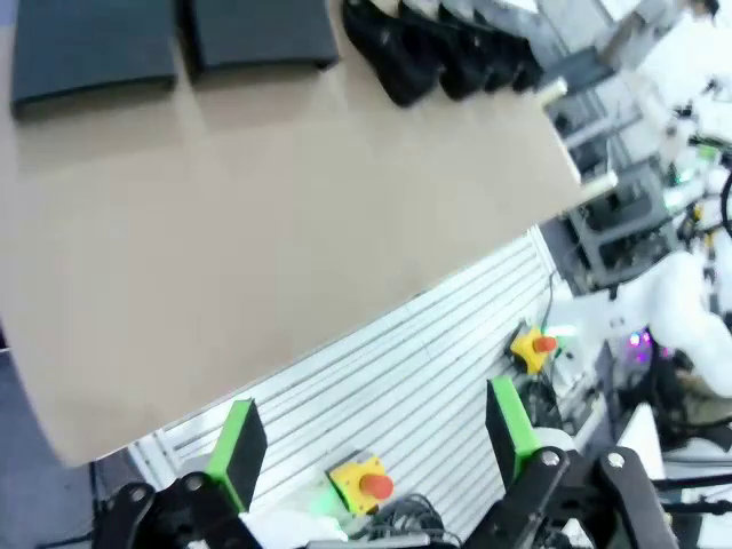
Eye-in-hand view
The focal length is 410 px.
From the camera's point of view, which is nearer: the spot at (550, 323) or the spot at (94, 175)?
spot at (94, 175)
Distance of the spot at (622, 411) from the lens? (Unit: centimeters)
255.7
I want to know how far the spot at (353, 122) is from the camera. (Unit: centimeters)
62.1
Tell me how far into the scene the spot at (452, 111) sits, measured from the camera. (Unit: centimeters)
76.4
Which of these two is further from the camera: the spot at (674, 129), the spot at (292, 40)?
spot at (674, 129)
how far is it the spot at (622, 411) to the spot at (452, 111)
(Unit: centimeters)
280.1
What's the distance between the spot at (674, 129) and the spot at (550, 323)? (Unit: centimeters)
209.9
